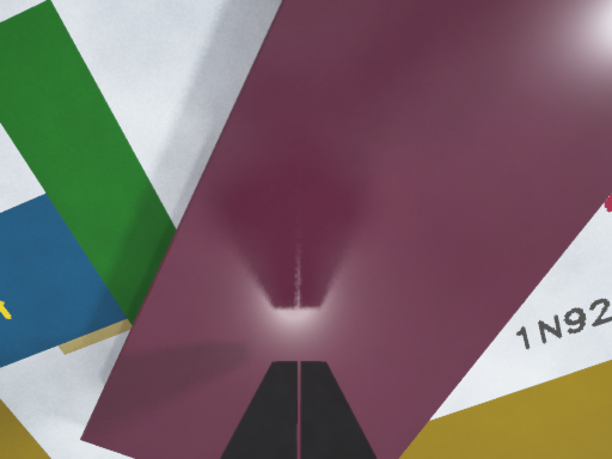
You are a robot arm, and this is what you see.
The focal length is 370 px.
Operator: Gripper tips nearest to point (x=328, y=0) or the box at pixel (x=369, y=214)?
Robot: The box.
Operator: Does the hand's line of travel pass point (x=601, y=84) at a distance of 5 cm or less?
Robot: Nope.
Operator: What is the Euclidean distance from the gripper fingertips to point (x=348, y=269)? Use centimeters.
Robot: 3.3 cm.
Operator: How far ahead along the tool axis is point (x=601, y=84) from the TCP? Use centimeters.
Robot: 1.9 cm.
